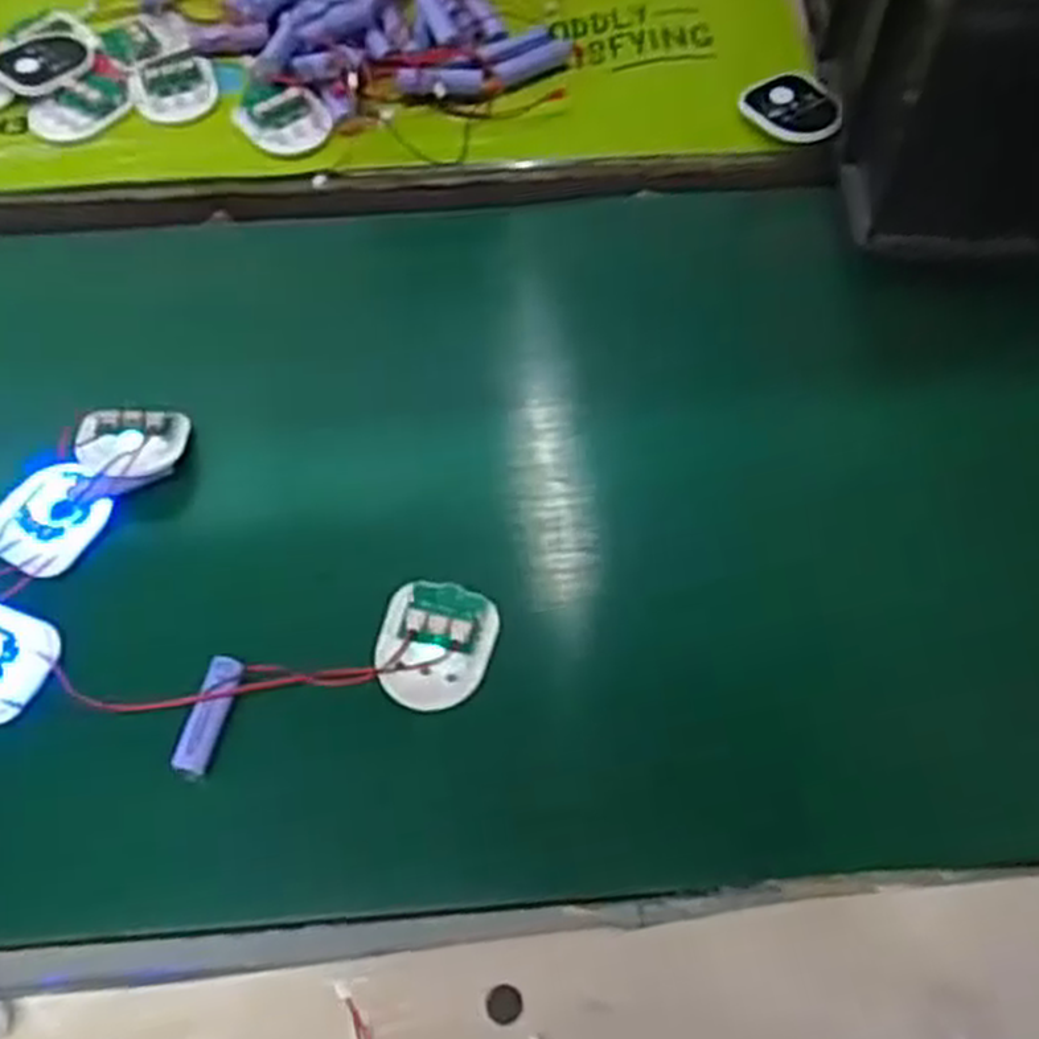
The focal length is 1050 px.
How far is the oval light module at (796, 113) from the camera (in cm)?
61.3
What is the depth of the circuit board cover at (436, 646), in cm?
46.2
